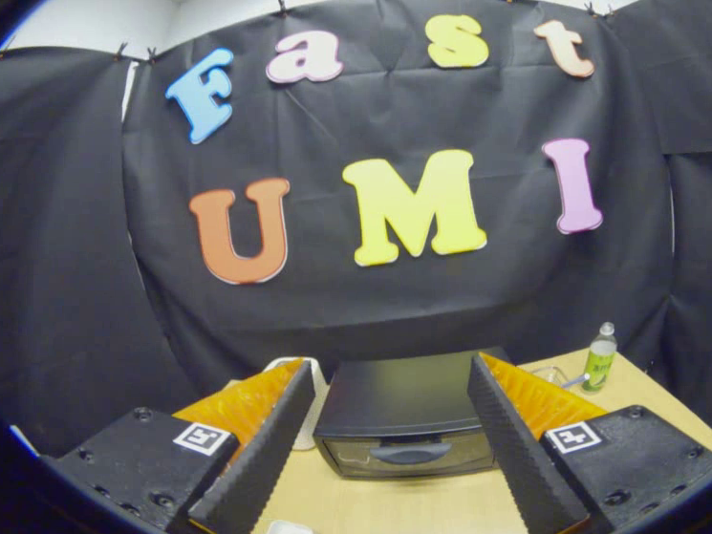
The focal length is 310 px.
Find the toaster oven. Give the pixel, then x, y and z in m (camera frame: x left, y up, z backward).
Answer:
[403, 418], at (-0.061, -0.256, -0.393)

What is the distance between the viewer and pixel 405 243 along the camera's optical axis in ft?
2.66

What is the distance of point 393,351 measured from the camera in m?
0.83

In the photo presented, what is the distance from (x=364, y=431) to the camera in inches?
14.90

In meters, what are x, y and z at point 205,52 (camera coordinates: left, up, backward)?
(0.627, 0.909, -0.776)

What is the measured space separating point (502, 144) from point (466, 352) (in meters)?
0.66

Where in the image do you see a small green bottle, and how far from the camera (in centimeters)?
(599, 359), 46.2 centimeters

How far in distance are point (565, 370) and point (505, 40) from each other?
1228mm

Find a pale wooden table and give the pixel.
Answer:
[394, 513]

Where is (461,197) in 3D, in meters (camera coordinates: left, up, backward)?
(-0.285, 0.217, -0.785)

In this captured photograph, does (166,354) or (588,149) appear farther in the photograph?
(166,354)

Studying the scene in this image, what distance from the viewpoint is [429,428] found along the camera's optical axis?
1.186ft

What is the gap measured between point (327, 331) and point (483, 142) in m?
0.76

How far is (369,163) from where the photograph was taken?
0.80 meters

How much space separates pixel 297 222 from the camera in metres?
0.83

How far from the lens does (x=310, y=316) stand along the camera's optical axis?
2.758 ft

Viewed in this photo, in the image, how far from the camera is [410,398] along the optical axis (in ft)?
1.44

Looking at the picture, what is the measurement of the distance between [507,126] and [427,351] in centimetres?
79.0
